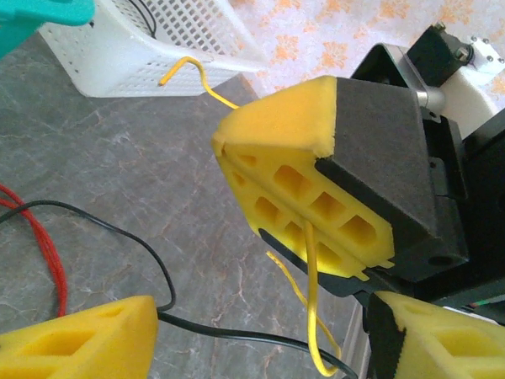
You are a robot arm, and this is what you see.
the teal basket seen at (21, 6) from gripper fingertips (inches): 7
the white basket seen at (111, 58) sideways distance from gripper (inches; use signs: + is right): -5
the white basket seen at (111, 58) distance along gripper axis (inches): 8
